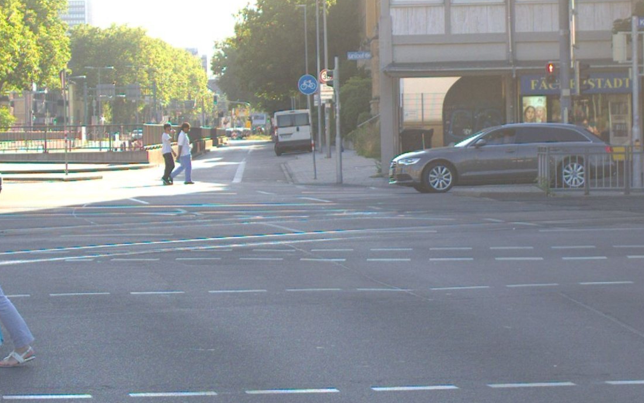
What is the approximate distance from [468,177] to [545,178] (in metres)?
1.65

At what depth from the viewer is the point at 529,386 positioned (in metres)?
11.7

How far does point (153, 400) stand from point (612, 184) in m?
28.8

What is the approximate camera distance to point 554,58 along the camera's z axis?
58.0 m

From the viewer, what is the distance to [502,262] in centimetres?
2156

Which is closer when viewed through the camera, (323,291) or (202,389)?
(202,389)

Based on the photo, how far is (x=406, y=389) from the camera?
450 inches

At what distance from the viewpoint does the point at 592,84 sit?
56404 mm

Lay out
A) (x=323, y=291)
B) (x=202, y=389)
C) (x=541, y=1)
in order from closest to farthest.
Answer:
(x=202, y=389)
(x=323, y=291)
(x=541, y=1)

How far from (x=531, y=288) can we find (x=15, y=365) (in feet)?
23.6

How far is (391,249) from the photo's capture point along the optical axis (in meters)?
23.4

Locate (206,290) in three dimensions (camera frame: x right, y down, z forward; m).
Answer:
(-1.05, 0.80, 18.15)

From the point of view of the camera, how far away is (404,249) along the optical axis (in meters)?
23.3

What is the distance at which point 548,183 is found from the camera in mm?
41064

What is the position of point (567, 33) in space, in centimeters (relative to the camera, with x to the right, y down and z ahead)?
(708, -480, 5794)

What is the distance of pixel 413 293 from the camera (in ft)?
59.0

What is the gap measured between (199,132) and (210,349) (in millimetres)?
42339

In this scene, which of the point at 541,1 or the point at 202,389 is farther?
the point at 541,1

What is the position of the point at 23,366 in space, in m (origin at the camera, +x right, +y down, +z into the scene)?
(-1.84, 1.01, 12.34)

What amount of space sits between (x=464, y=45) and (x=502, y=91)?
4.72 metres

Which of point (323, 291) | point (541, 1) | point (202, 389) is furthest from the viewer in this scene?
point (541, 1)

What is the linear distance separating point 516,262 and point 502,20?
122ft
